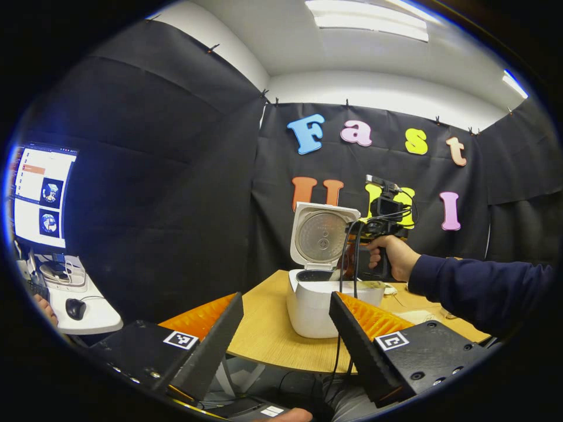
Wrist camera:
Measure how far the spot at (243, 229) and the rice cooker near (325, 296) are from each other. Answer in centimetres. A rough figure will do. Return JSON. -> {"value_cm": 82}
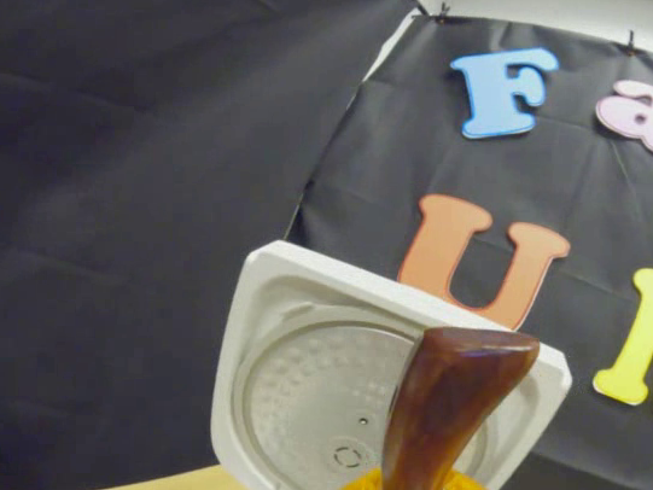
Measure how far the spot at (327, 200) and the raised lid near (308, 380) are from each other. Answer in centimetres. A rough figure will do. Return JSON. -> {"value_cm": 62}
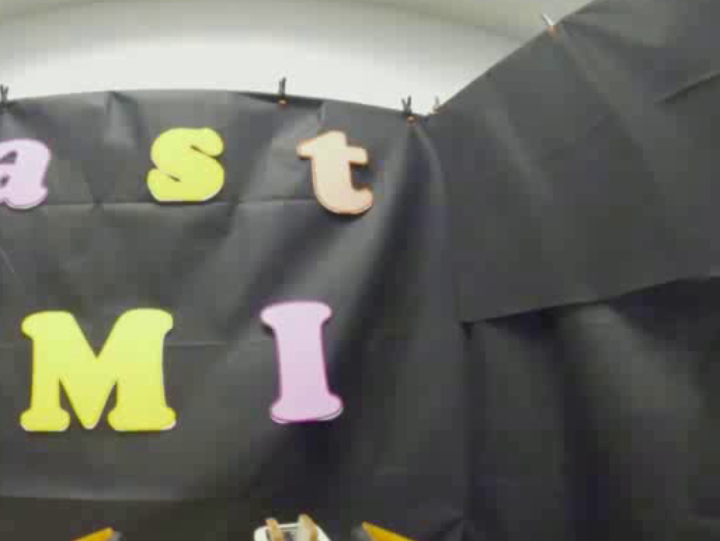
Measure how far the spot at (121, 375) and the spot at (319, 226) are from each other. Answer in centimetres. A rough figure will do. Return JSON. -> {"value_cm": 65}
